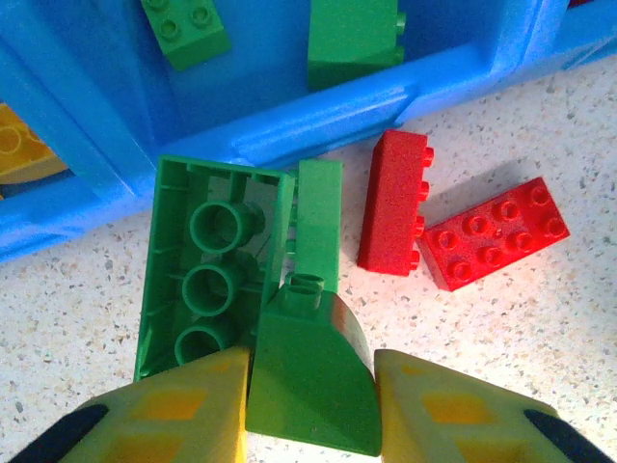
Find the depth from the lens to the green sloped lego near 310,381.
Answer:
8.2 centimetres.
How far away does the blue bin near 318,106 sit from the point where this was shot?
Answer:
14.1 centimetres.
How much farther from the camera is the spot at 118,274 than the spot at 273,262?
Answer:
10.5 centimetres.
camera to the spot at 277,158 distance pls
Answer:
16.3 centimetres.
